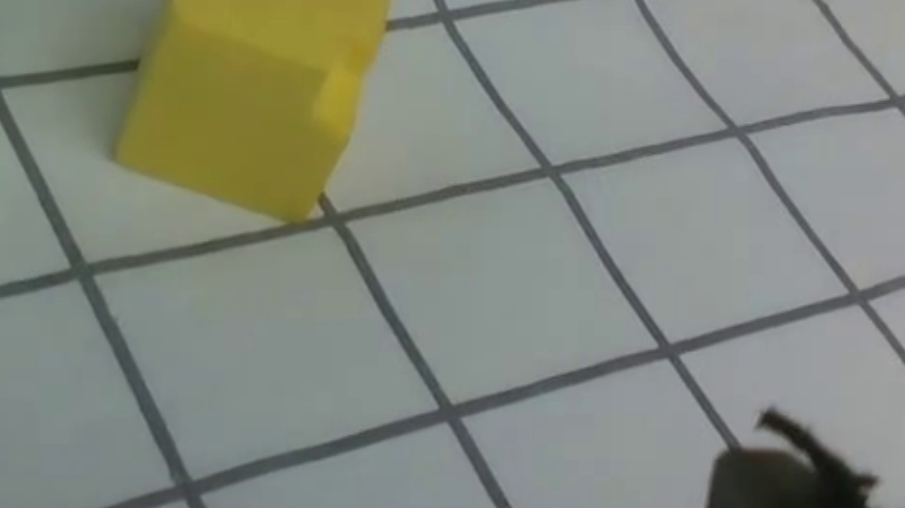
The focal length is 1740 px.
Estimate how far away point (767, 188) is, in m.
0.332
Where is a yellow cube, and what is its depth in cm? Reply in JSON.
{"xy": [271, 26], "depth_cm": 26.5}
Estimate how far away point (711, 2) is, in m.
0.367
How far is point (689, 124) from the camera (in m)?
0.338
